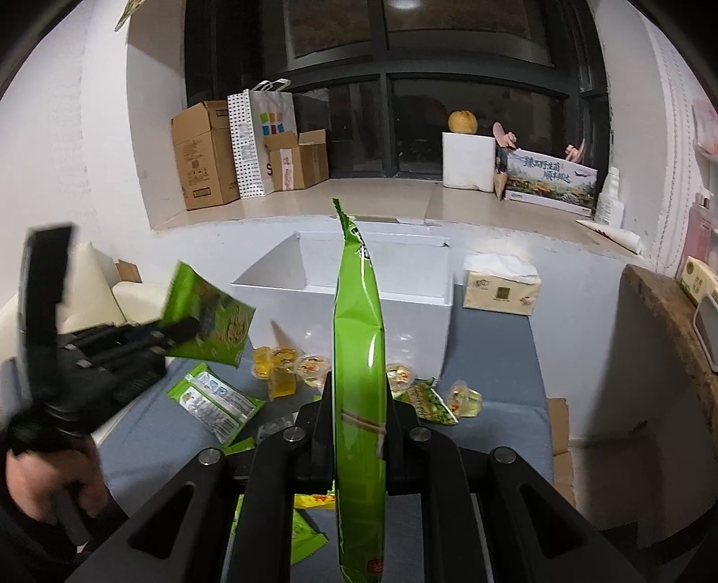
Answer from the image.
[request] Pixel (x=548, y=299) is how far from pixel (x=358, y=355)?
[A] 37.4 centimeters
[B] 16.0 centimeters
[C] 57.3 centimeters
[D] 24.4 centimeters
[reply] C
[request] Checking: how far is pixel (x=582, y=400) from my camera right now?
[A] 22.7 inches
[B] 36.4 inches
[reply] A
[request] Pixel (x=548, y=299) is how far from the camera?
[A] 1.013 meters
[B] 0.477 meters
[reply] B
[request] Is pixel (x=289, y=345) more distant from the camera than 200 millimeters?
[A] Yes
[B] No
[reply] A
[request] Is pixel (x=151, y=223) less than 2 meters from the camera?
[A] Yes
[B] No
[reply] A
